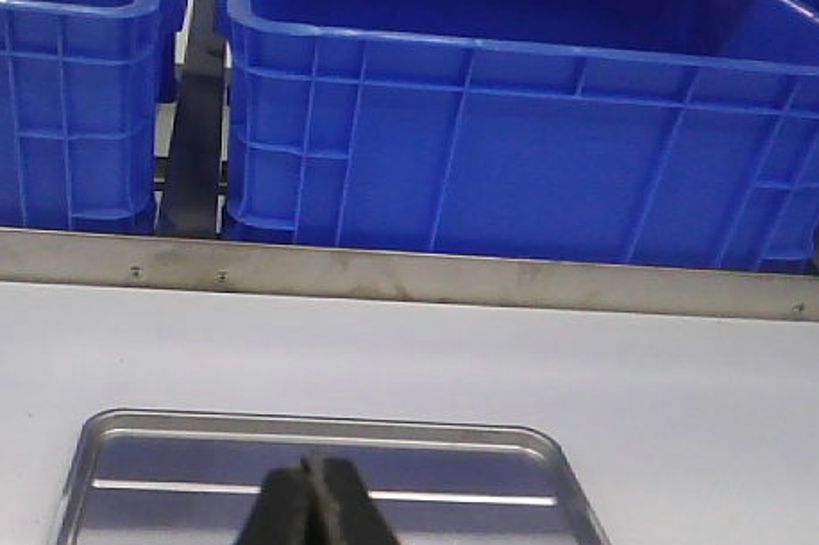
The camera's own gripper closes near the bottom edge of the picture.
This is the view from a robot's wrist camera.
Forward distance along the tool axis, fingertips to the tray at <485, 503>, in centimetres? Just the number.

25.3

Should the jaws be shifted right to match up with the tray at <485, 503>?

yes

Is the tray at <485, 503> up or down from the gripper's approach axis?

down

